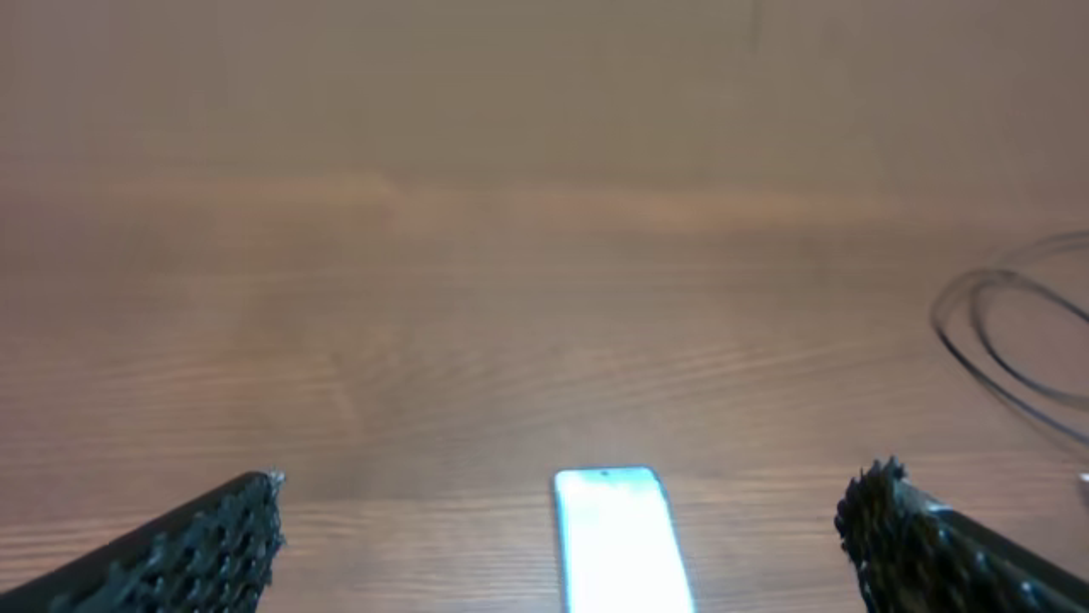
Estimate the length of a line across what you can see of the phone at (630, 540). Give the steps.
Actual size ≈ 7.8 cm
Opposite edges: (561, 548), (674, 536)
Size in the image = √((674 − 561)² + (548 − 536)²) = 114 px
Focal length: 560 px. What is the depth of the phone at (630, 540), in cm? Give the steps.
Depth = focal length × actual size / size in the image = 560 × 7.8 / 114 = 38.3 cm
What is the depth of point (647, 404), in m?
0.448
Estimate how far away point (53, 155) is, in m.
0.550
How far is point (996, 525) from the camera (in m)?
0.408
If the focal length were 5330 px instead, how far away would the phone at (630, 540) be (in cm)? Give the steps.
Depth = focal length × actual size / size in the image = 5330 × 7.8 / 114 = 364.7 cm
